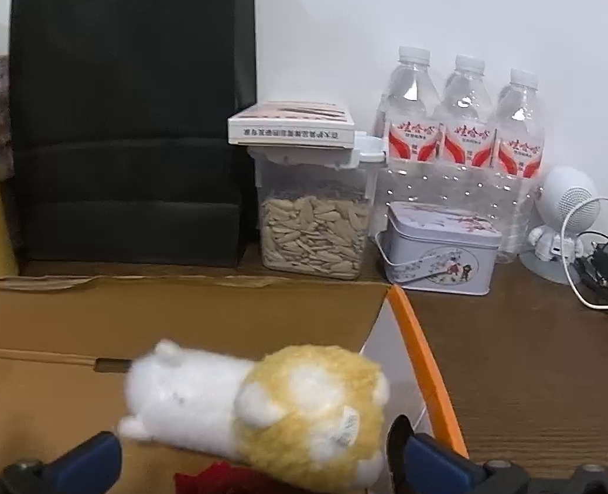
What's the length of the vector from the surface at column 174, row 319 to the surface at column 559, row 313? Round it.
36 cm

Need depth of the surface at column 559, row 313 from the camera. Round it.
39 cm

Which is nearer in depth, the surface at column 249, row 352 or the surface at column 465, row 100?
the surface at column 249, row 352

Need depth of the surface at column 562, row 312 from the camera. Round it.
39 cm

